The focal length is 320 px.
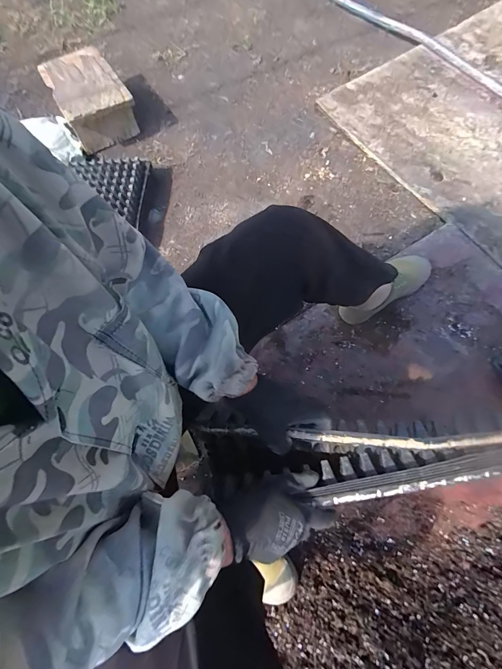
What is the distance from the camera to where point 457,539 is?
0.578 metres

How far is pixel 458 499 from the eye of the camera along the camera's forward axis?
1.977 ft

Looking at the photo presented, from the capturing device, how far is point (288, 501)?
0.351 m

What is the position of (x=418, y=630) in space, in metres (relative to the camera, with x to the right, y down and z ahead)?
(0.252, 0.446, 0.484)

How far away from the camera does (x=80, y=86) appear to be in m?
1.009

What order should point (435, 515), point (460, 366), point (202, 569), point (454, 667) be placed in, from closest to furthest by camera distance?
point (202, 569) < point (454, 667) < point (435, 515) < point (460, 366)

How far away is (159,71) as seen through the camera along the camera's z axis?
123.9 cm

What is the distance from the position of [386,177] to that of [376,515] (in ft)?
2.826

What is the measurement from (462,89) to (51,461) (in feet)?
4.617

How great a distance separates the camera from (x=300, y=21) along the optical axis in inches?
48.12

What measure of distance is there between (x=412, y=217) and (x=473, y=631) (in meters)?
0.853

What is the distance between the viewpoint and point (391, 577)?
1.792ft

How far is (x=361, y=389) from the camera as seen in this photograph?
68.6cm

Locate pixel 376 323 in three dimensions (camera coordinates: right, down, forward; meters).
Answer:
(0.289, -0.025, 0.738)

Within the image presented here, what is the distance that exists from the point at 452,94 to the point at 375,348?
2.958 ft

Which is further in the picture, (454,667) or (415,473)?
(454,667)

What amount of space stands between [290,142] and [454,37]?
680mm

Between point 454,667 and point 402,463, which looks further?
point 454,667

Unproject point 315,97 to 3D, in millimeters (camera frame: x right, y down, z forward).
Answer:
(211, -779, 1056)

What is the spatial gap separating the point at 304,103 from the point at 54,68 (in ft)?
2.709

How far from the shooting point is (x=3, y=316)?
187mm

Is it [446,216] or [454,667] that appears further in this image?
[446,216]

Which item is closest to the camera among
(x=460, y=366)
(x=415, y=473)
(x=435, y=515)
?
(x=415, y=473)
